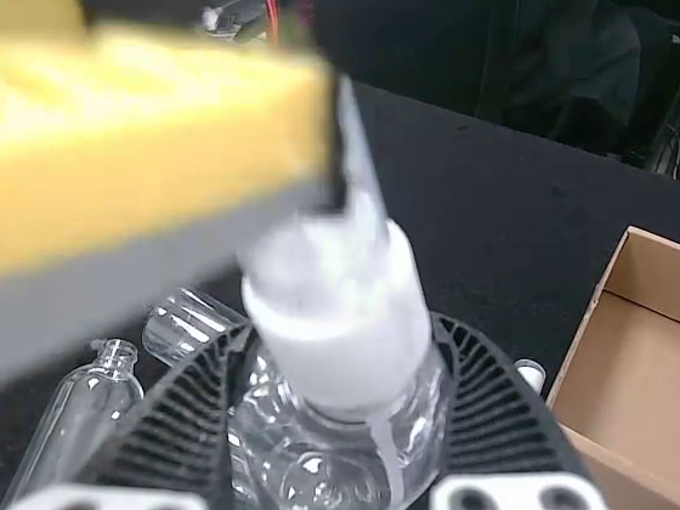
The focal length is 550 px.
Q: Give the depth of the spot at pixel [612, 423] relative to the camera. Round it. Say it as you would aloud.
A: twenty-eight centimetres
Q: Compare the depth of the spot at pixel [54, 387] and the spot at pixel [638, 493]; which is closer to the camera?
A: the spot at pixel [638, 493]
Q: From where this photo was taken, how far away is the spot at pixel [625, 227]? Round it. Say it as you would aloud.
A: thirty-six centimetres
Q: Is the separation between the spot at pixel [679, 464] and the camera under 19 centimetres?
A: no
